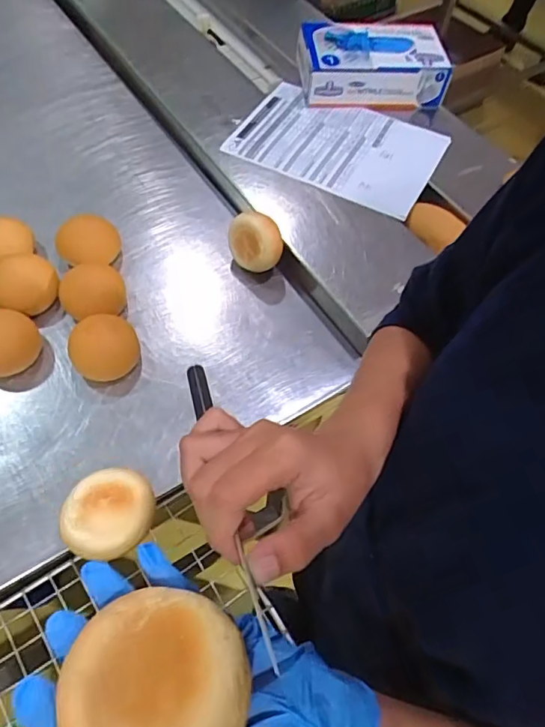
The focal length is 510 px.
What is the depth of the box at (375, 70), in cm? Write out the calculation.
Opposite edges: (297, 63), (453, 67)
Real size ≈ 24.4 cm
Size in pixels = √((453 - 297)² + (67 - 63)²) = 156 px
Depth = focal length · real size / size in pixels = 510 · 24.4 / 156 = 79.8 cm
